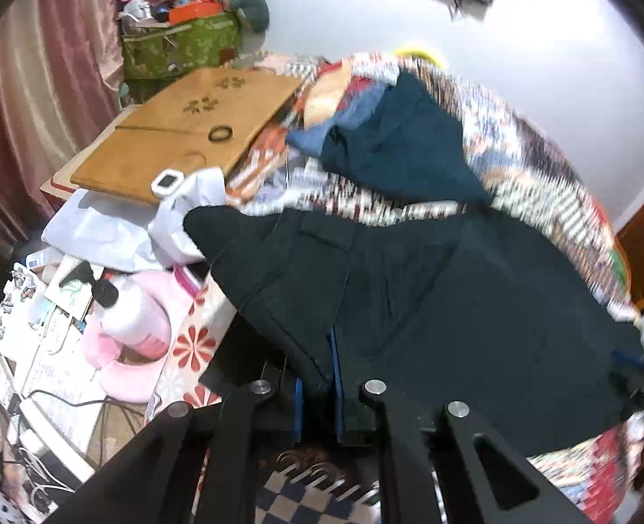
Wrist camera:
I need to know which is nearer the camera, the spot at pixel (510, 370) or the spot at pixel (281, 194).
the spot at pixel (510, 370)
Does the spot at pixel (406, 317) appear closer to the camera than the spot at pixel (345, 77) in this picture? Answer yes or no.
yes
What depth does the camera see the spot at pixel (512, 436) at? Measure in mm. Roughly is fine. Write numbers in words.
one hundred eight millimetres
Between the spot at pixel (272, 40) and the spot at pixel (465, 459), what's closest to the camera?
the spot at pixel (465, 459)
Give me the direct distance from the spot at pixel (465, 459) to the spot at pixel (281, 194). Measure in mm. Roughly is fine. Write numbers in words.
three hundred fifty-eight millimetres
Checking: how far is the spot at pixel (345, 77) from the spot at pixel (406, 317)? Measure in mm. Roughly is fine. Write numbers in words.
five hundred eighty-eight millimetres
